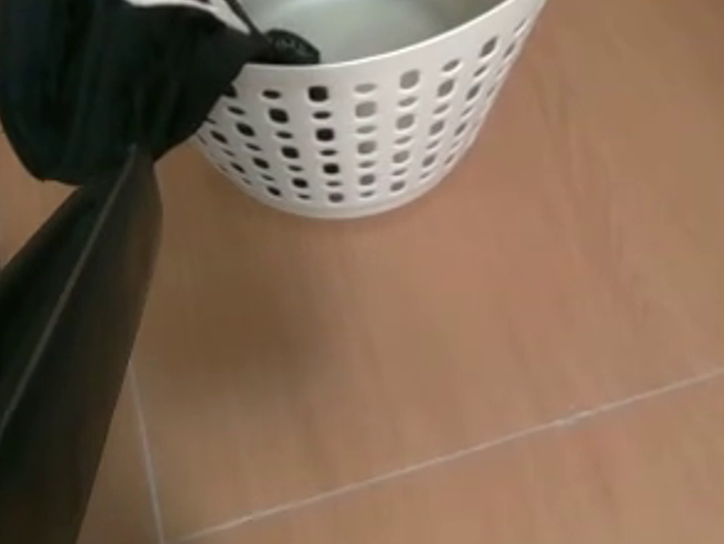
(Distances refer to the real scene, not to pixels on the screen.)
From point column 92, row 18, how far is point column 490, row 394? Answer in a sentence.
Going straight from point column 92, row 18 to point column 490, row 394 covers 49.1 cm.
Given point column 490, row 394 and point column 50, row 13, return the one farther from the camera. Answer in a sentence.
Between point column 490, row 394 and point column 50, row 13, the one lying at greater depth is point column 490, row 394.
Point column 715, row 241 is it farther from camera than point column 92, row 18?
Yes
Please tell me the depth of point column 616, row 349 as seen from the camera. Answer in a sentence.
Point column 616, row 349 has a depth from the camera of 80.4 cm.
Estimate how far from the lens point column 394, row 285 is. Answer in a sentence.
Point column 394, row 285 has a depth from the camera of 83.2 cm.
Let me know the depth of point column 594, row 362. Answer in a sentence.
From the look of it, point column 594, row 362 is 80.0 cm from the camera.
